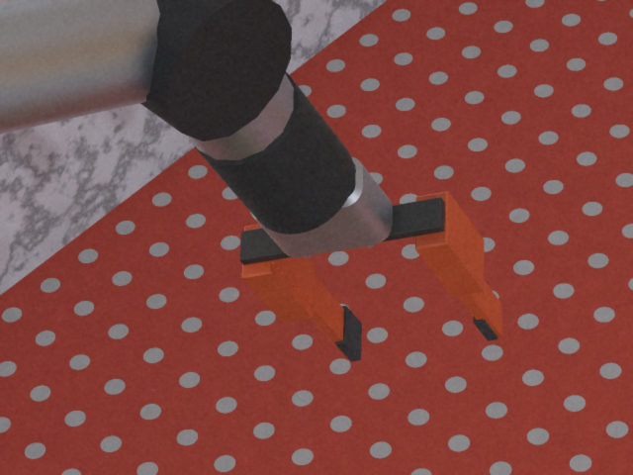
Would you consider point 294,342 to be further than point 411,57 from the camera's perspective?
No

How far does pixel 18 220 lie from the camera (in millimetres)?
1834

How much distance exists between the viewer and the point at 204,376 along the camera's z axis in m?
1.776

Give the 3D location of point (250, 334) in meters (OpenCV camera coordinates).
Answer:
(-0.044, 0.066, 1.798)

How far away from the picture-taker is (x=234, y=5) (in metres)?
1.142

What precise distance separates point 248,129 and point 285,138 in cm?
2.4

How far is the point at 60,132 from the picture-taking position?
1.826 meters

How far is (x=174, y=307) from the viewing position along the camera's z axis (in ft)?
5.989

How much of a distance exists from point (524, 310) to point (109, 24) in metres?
0.706

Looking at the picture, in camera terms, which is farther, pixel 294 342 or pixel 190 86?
pixel 294 342

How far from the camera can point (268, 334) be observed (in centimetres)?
179.6

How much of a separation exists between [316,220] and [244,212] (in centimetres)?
60.8

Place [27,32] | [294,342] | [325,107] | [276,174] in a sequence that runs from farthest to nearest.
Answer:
1. [325,107]
2. [294,342]
3. [276,174]
4. [27,32]

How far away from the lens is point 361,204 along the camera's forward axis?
1.292 metres

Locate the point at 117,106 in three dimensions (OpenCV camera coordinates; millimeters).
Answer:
(-86, -57, 1152)

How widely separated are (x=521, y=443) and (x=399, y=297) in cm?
15.8

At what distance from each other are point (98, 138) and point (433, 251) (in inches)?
22.79

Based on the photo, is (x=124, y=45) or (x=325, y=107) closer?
(x=124, y=45)

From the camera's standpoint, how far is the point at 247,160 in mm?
1227

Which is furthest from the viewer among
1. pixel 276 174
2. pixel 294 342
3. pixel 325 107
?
pixel 325 107

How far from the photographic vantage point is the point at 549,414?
1.714 meters

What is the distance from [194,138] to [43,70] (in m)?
0.090

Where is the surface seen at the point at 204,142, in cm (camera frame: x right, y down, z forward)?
(-5.1, -4.4, 121.7)
